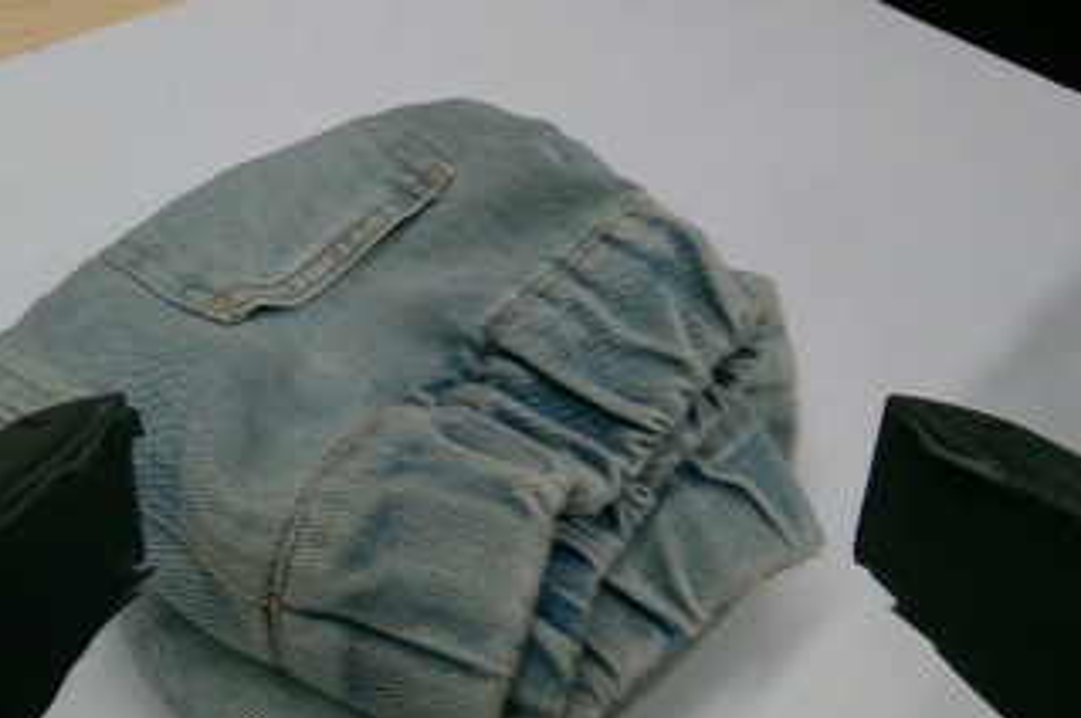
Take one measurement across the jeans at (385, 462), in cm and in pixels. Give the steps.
Actual size ≈ 15.7 cm
Opposite edges: (138, 656), (690, 223)
Size in pixels = √((690 − 138)² + (656 − 223)²) = 702 px
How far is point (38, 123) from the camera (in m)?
0.29
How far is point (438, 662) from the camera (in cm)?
12.2
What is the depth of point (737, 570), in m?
0.15
